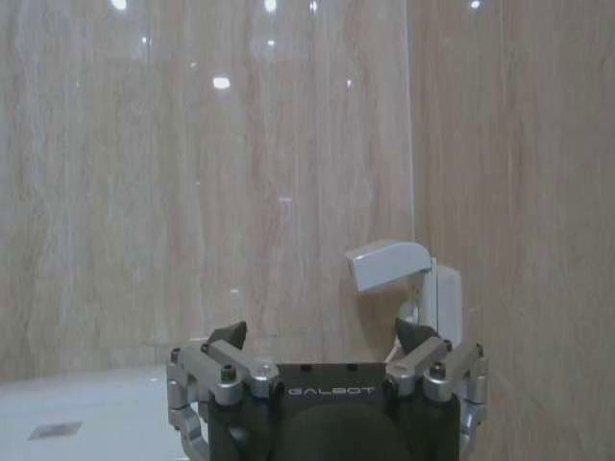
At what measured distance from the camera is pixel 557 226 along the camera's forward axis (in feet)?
0.912

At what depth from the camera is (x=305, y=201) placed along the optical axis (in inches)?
22.05

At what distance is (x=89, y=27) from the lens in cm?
55.3

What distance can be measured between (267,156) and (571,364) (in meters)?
0.463

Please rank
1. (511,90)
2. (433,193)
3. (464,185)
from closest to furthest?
(511,90), (464,185), (433,193)

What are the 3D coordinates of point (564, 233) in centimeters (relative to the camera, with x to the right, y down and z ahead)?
(22.4, -0.1, 27.2)

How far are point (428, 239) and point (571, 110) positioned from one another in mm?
283

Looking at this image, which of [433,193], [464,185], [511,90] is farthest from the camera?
[433,193]

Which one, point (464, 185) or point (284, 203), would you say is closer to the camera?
point (464, 185)

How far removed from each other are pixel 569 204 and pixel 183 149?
54.0 cm

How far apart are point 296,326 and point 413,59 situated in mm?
420

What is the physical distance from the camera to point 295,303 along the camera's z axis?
21.57 inches

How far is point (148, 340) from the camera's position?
530mm

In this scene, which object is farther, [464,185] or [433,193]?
[433,193]

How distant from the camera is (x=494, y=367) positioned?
1.226 ft

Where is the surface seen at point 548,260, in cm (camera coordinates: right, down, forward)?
(22.4, 1.8, 29.0)

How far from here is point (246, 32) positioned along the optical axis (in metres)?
0.572

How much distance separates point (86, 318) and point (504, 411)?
0.631 metres

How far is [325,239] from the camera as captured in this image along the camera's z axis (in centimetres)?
55.8

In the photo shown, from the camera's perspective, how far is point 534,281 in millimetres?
306

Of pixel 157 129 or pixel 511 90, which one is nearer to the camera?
pixel 511 90

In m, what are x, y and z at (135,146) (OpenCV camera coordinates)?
(-0.307, -0.117, 0.545)

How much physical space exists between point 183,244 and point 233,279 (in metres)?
0.099
